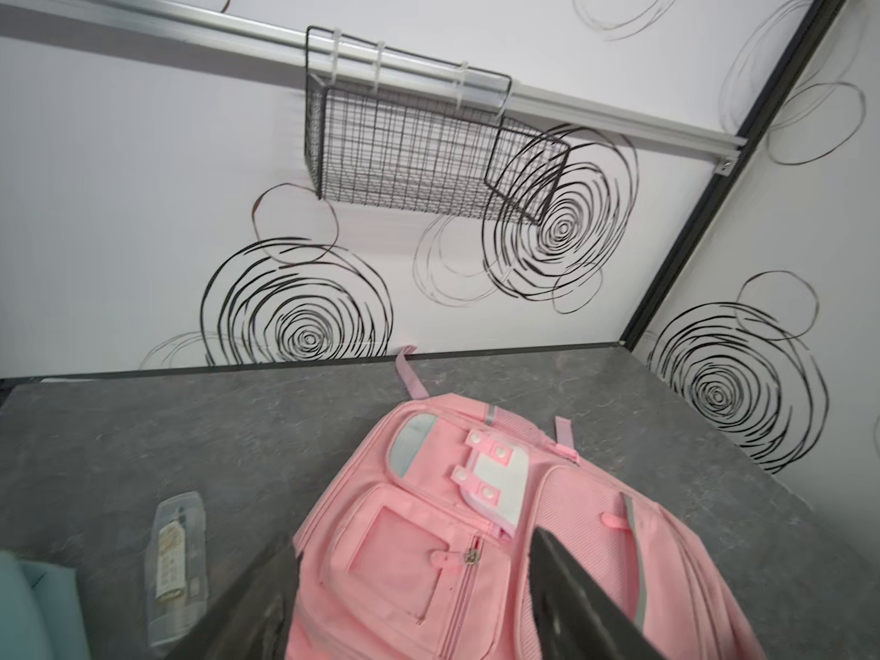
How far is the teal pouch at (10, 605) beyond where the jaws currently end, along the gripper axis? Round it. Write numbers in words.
Four inches.

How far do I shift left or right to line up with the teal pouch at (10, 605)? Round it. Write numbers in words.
Twelve inches to the left.

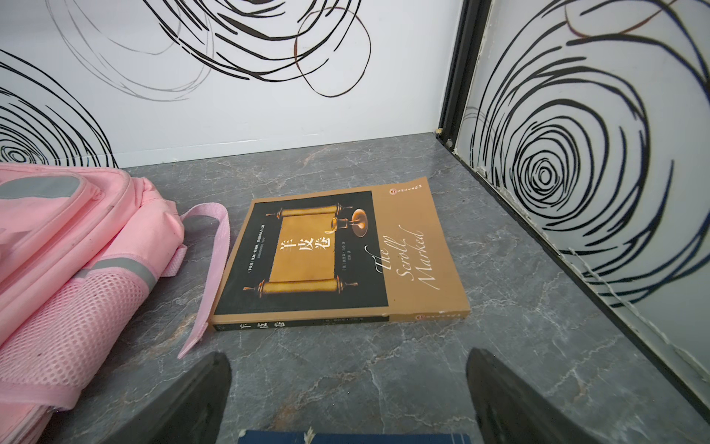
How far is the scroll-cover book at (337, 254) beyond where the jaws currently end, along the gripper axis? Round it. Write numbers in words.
Five inches.

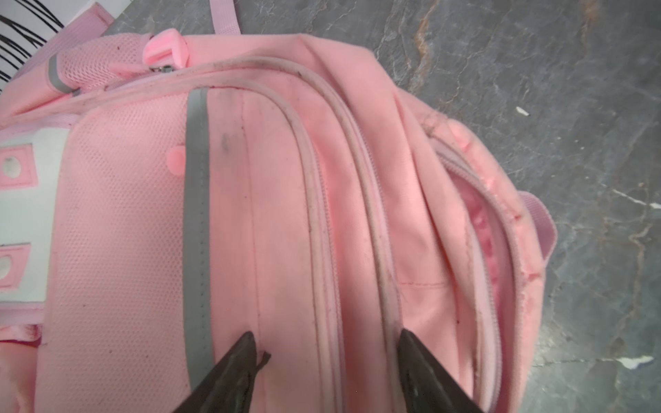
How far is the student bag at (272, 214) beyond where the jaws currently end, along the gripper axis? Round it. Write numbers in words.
One inch.

